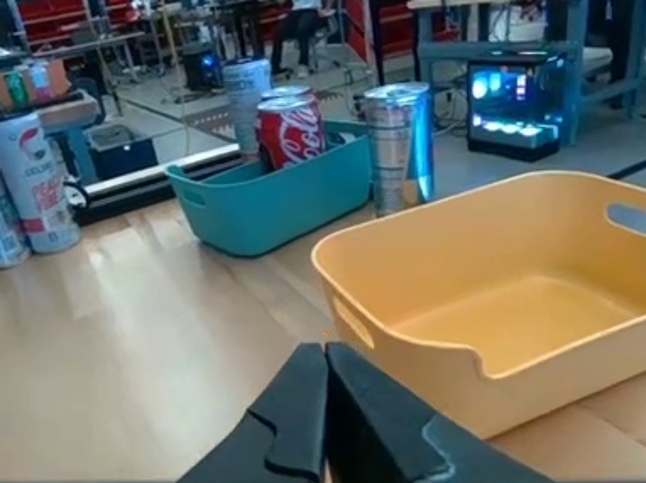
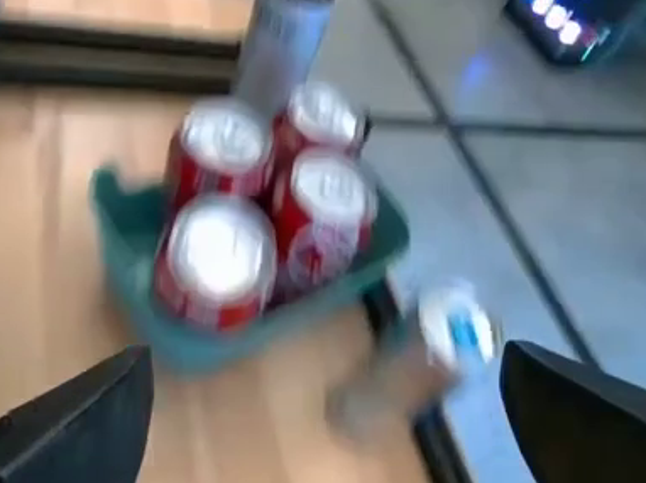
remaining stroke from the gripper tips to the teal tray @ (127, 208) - 26.7 cm
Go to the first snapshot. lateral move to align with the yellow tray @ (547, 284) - Right 18.6 cm
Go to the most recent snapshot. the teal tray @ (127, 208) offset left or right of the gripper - Left 11.0 cm
